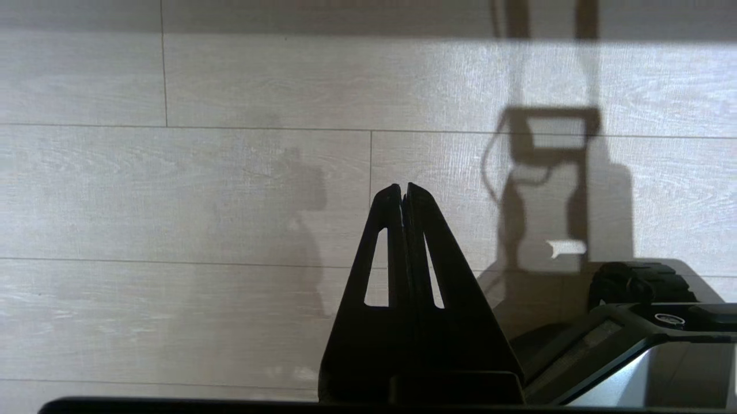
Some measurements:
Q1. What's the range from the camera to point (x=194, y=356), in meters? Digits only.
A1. 0.579

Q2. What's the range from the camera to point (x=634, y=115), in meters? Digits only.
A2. 0.507

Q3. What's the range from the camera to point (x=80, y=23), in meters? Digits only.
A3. 0.508

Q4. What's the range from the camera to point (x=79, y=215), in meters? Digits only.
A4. 0.552

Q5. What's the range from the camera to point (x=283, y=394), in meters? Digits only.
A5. 0.580

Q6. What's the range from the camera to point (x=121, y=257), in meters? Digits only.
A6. 0.560

